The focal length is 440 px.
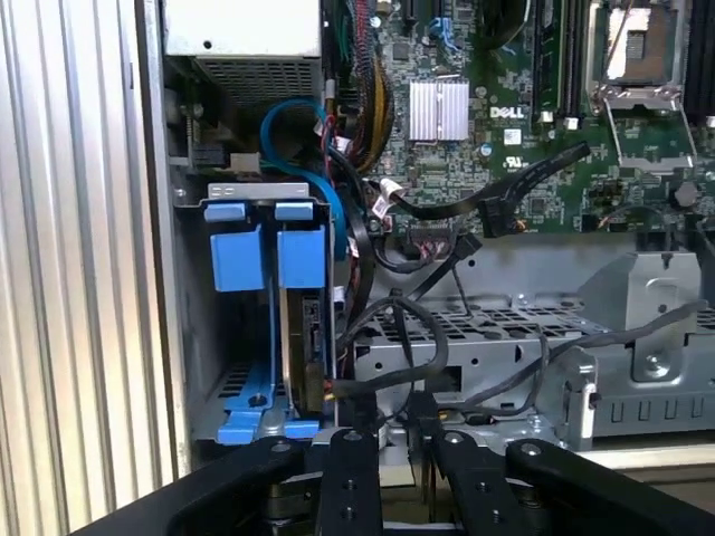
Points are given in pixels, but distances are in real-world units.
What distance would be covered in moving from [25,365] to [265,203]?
28.7 cm

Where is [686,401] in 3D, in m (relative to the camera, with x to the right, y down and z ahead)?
(0.220, 0.086, 0.292)

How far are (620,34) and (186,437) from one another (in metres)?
0.398

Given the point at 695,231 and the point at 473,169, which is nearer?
the point at 473,169

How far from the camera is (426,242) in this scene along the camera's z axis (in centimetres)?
33.9

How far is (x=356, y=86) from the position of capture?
321 millimetres

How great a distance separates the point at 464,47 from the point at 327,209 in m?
0.205

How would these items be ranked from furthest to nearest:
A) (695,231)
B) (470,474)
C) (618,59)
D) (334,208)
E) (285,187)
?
(695,231)
(618,59)
(334,208)
(285,187)
(470,474)

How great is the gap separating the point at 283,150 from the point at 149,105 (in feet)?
0.357

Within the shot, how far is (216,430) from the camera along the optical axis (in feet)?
0.702

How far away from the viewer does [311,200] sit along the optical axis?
20.0 centimetres

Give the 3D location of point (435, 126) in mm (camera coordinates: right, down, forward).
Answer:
(57, -108, 326)

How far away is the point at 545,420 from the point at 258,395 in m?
0.168

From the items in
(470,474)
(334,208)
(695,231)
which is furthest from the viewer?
(695,231)

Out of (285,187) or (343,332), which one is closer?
(285,187)

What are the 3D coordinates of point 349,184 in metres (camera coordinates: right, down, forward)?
(-0.005, -0.052, 0.260)

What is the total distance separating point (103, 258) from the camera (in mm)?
344

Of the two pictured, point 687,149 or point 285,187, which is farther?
point 687,149

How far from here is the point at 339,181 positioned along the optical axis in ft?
0.855

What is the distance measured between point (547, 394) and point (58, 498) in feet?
1.302

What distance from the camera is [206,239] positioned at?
0.784ft

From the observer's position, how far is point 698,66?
1.115 ft

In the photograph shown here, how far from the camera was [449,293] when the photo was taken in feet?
1.182
